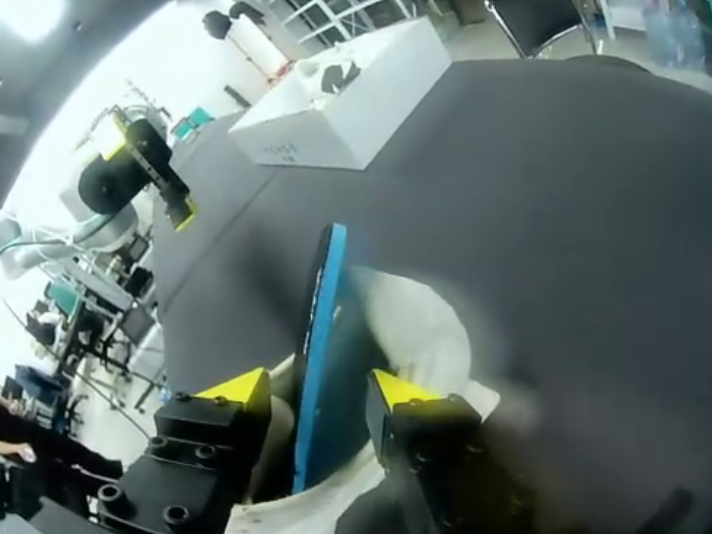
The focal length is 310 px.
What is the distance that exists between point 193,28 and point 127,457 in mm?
5245

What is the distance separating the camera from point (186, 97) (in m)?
3.511

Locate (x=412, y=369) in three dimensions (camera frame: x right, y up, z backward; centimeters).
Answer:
(2.6, -4.6, -13.2)

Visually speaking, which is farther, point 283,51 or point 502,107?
point 283,51

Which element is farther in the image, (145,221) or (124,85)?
(145,221)

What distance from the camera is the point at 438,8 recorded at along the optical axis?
231.5 cm

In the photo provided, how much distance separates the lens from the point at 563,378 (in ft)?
0.487

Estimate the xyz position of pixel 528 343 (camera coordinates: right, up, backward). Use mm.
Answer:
(114, -50, -174)

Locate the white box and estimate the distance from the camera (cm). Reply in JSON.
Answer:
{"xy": [333, 123], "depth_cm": 33.6}

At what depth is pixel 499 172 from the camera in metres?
0.261

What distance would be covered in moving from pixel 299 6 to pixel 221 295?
5.109 meters

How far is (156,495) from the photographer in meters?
0.045

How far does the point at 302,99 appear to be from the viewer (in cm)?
63.8

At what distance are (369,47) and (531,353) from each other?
1.726 ft

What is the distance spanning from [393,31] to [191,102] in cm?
449.7

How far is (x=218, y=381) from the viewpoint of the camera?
0.314 meters

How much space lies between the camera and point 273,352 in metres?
0.295

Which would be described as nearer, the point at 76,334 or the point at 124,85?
the point at 124,85

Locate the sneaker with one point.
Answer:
(428, 327)
